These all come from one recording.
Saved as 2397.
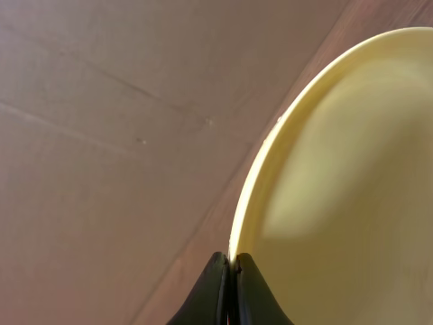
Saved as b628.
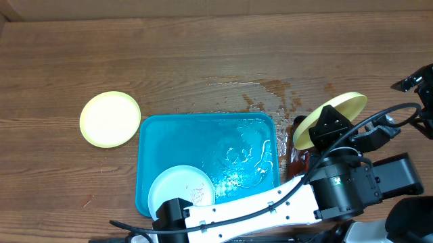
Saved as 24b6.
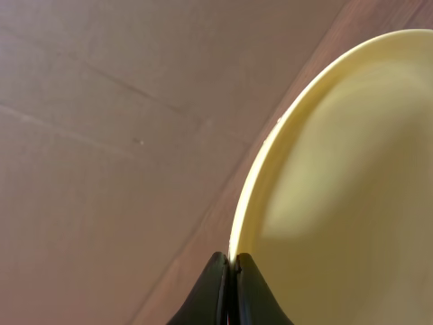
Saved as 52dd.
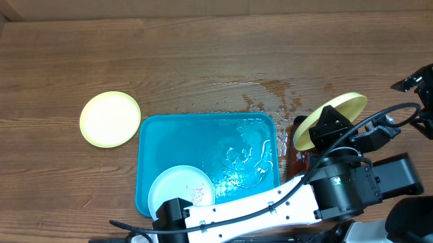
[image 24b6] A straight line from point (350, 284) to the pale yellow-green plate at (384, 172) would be 2.4 in long.
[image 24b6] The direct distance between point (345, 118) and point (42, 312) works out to 38.6 in.
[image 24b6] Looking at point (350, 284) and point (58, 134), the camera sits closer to point (350, 284).
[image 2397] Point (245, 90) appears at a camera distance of 24.4 in.
